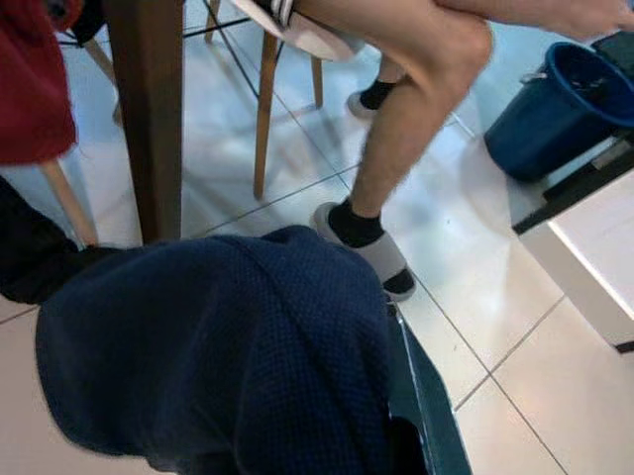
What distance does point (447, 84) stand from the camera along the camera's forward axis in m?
0.552

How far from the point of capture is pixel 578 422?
89.6 cm

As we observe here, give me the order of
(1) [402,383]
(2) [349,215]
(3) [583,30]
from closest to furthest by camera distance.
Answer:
(1) [402,383] < (3) [583,30] < (2) [349,215]

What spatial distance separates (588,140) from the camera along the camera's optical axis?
1.016 metres

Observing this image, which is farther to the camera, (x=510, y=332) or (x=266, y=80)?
(x=510, y=332)

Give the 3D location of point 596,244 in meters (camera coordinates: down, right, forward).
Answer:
(0.019, 0.652, 0.945)

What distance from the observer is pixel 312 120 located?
41.20 inches

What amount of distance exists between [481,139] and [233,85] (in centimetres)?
75.0

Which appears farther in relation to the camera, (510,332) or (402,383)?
(510,332)

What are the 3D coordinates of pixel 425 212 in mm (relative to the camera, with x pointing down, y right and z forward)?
(-62, 269, 1025)

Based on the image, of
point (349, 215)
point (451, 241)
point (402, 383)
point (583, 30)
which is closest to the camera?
point (402, 383)

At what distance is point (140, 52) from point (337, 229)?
1.955 feet

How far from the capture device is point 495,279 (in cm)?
99.9

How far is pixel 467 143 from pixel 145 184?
1.008 metres

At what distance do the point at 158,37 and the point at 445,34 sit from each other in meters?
0.375

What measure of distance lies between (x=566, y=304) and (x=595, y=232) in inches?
8.42

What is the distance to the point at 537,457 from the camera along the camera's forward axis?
32.69 inches

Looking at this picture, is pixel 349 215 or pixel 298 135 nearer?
pixel 349 215

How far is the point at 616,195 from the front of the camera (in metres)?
0.871

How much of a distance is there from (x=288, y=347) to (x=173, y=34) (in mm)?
310

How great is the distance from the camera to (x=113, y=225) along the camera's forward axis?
0.775 metres

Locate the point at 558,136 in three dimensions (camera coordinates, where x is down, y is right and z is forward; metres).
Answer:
(-0.259, 0.615, 1.035)

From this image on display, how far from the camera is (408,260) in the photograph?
0.943m
